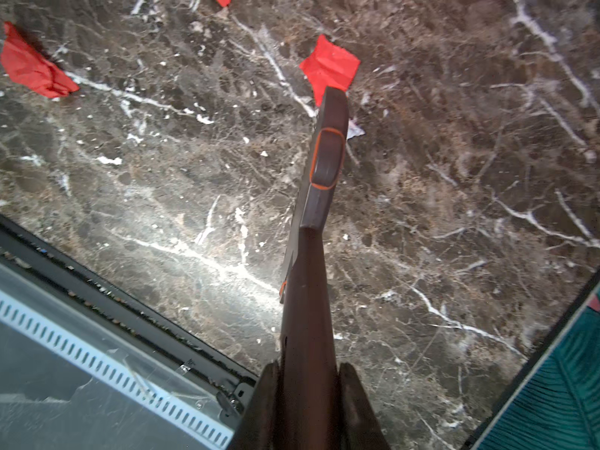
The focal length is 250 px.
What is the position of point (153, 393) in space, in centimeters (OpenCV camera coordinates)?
(-21.4, 23.1, 36.7)

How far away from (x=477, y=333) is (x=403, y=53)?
36.8cm

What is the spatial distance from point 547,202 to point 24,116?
2.271 ft

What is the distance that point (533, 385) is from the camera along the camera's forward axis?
389 mm

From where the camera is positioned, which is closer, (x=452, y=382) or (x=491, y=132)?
(x=491, y=132)

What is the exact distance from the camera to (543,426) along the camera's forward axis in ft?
1.143

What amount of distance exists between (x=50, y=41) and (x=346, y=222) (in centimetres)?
42.7

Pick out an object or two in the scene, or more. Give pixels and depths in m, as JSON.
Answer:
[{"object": "dark brown brush", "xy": [323, 155], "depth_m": 0.136}]

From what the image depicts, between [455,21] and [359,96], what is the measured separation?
0.141 m

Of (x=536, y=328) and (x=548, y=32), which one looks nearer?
(x=548, y=32)

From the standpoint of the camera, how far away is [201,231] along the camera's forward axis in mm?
347

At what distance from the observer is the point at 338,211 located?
1.113 ft

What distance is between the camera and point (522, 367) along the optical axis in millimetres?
351

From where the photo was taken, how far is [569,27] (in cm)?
31.1

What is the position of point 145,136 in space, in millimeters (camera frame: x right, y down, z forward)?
(-200, -107, 337)

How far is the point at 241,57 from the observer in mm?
325

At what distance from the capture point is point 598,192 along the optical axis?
327 mm
